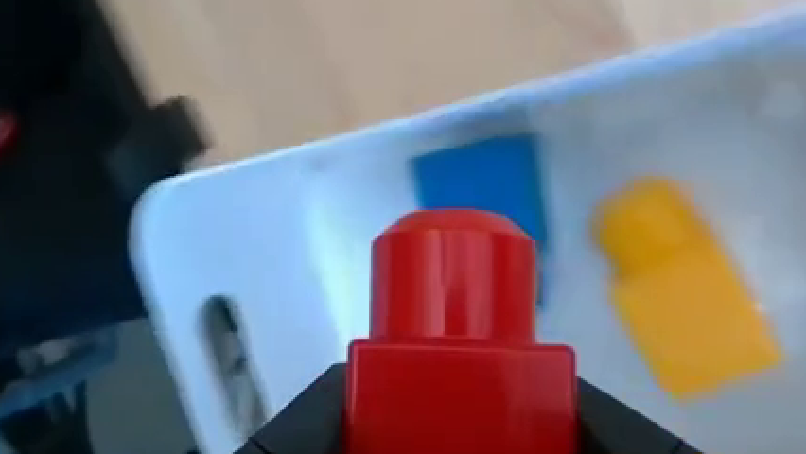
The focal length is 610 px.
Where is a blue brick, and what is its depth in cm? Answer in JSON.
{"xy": [479, 188], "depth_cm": 20.4}
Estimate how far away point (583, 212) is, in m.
0.199
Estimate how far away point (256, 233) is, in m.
0.226
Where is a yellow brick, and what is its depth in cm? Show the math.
Pixel: (683, 294)
Edges: (619, 193), (729, 380)
Apparent size = sqrt((729 - 619)^2 + (380 - 193)^2) = 217 px
True size: about 6.4 cm
Distance from the camera = focal length * true size / apparent size = 610 * 6.4 / 217 = 18.0 cm
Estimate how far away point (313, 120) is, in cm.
23.9
